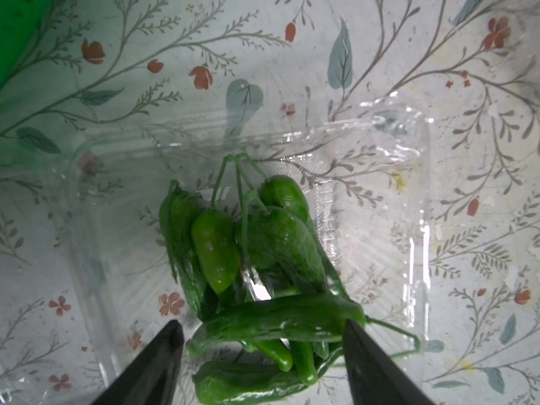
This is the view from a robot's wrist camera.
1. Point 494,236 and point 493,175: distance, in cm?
3.9
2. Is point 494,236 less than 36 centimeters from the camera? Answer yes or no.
yes
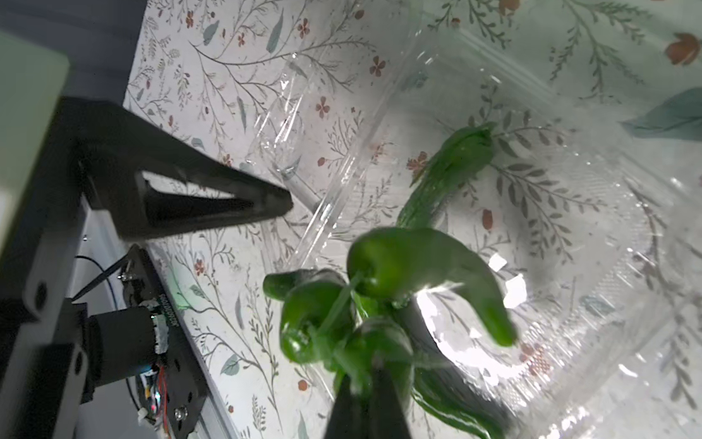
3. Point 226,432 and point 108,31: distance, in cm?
46.1
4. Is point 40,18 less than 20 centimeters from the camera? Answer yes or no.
no
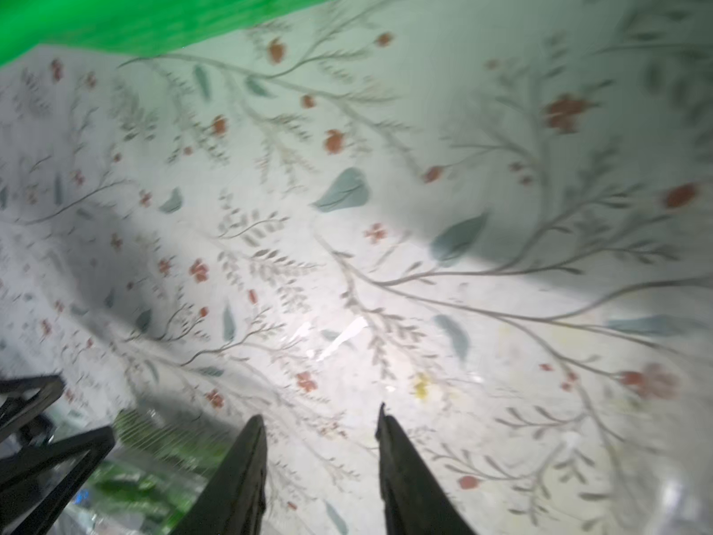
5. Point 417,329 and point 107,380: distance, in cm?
30.5
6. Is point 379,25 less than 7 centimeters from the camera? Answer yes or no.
no
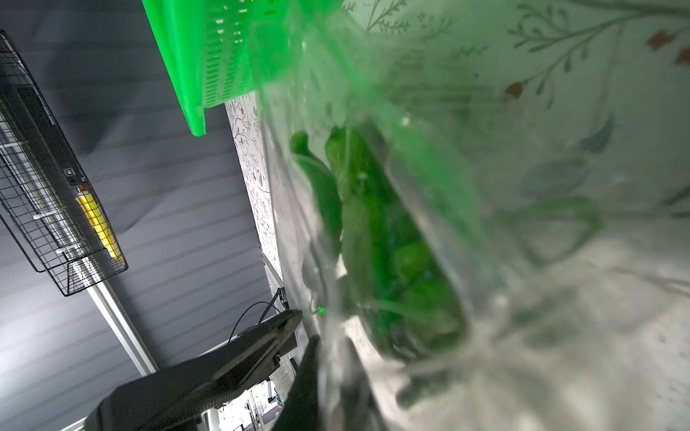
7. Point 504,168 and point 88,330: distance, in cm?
85.5
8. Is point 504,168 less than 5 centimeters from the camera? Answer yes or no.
no
